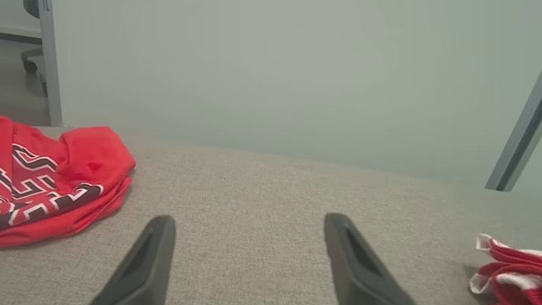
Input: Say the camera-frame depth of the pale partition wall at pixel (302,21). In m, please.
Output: 0.726
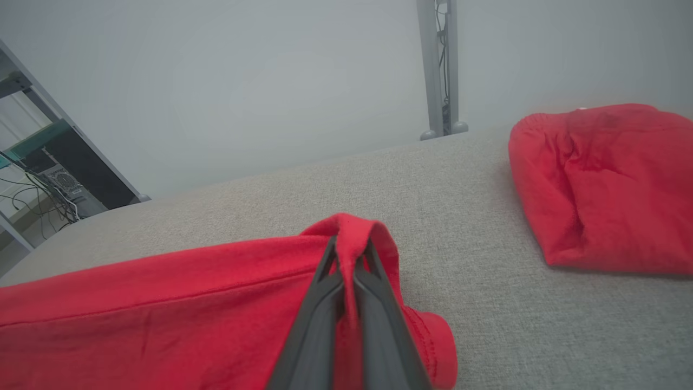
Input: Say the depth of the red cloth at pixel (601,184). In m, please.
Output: 0.179
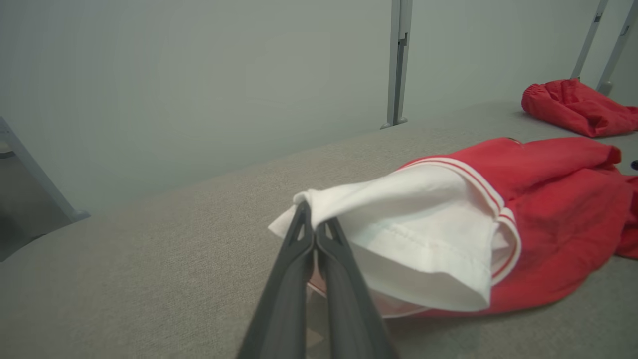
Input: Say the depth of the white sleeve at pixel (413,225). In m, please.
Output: 0.110
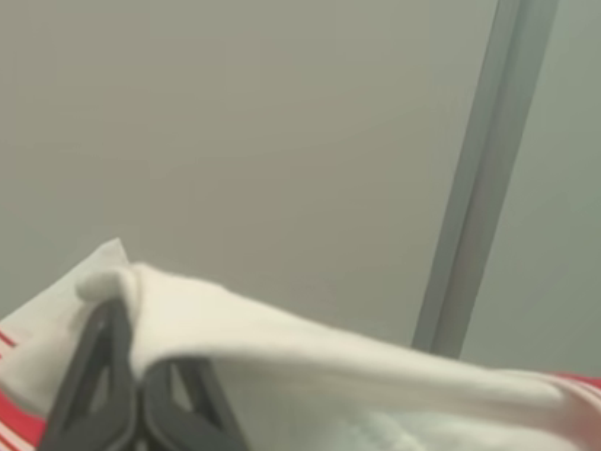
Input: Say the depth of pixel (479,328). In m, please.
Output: 0.687
